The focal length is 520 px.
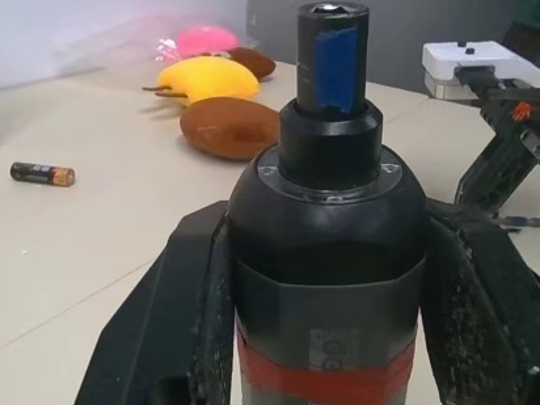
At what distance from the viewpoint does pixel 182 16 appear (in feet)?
2.546

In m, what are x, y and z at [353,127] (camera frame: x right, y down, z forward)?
(0.012, -0.011, 0.077)

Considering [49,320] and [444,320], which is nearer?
[444,320]

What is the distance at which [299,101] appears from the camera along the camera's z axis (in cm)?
7.9

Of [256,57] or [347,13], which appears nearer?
[347,13]

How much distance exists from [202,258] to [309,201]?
0.018 metres

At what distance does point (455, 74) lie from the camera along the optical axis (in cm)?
28.6

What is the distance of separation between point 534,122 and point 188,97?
35.6cm

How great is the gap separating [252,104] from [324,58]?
419 mm

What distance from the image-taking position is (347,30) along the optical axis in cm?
7.1

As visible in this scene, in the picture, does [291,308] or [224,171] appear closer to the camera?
[291,308]

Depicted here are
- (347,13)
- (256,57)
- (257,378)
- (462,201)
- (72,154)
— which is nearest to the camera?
(347,13)

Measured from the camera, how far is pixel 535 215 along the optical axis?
0.374m

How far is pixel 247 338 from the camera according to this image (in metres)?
0.091

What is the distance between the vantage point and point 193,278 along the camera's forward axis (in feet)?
0.237

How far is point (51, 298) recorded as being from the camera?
11.34 inches

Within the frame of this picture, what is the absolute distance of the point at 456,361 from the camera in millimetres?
77

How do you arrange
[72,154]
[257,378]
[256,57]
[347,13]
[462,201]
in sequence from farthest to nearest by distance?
1. [256,57]
2. [72,154]
3. [462,201]
4. [257,378]
5. [347,13]

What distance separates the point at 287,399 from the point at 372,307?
0.079 ft

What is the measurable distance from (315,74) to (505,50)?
0.263m

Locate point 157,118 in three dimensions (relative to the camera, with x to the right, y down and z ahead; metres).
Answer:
(-0.116, -0.087, 0.534)

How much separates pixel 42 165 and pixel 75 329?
0.181 m

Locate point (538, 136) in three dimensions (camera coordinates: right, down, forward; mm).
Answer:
(152, -37, 287)
